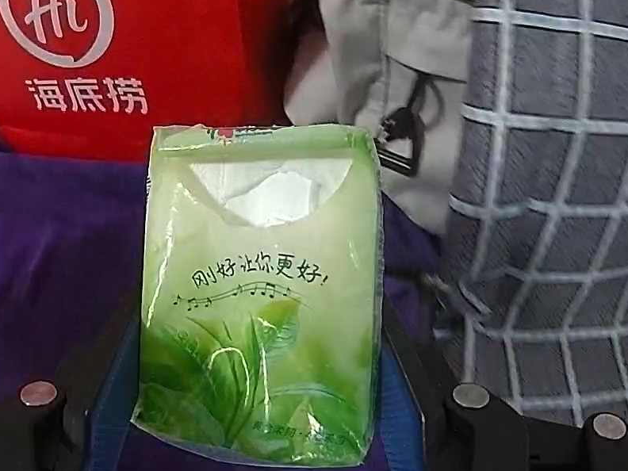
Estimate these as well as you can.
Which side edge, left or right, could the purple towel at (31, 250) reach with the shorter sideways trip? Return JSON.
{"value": "left"}

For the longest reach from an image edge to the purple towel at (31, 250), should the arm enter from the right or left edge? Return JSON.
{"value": "right"}

